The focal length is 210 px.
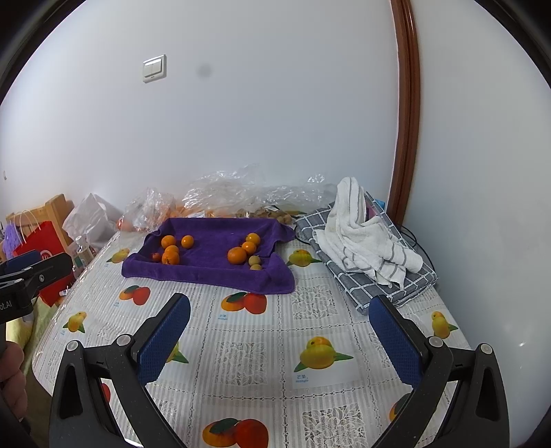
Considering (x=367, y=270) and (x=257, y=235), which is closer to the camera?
(x=367, y=270)

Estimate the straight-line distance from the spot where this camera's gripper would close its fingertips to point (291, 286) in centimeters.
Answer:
27.1

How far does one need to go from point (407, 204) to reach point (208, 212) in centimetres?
63.4

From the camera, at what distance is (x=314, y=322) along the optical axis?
1.078 ft

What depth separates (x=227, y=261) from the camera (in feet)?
1.507

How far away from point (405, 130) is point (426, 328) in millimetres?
555

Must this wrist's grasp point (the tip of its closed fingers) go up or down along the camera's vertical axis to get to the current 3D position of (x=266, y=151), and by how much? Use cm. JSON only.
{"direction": "up", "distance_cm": 28.4}

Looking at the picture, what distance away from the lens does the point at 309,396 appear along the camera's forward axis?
0.217m

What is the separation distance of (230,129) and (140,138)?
1.075ft

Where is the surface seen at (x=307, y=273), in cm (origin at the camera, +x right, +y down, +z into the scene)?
(5.7, 8.1, 43.3)

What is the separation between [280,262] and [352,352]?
0.699 feet

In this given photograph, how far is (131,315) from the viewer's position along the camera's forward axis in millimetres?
315

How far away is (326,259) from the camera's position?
1.410 feet

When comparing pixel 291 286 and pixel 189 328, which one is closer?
pixel 189 328

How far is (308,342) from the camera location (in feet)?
0.971

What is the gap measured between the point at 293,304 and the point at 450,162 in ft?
1.667

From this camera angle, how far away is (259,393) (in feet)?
0.731

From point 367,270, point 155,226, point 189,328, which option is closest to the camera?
point 189,328

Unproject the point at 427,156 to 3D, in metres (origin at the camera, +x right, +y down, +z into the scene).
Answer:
(0.429, -0.224, 0.476)

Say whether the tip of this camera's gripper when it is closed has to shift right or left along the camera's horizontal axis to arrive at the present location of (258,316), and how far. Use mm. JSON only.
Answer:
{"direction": "left", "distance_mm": 36}

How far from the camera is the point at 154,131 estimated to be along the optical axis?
546 mm

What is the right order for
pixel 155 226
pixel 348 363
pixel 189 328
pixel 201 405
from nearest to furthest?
pixel 201 405 < pixel 348 363 < pixel 189 328 < pixel 155 226

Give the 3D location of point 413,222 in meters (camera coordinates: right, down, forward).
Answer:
(0.430, -0.039, 0.586)

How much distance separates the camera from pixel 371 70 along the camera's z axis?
1.485 feet

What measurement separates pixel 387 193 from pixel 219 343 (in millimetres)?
678

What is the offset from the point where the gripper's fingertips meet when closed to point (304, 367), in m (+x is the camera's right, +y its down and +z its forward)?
(0.035, 0.152, 0.127)
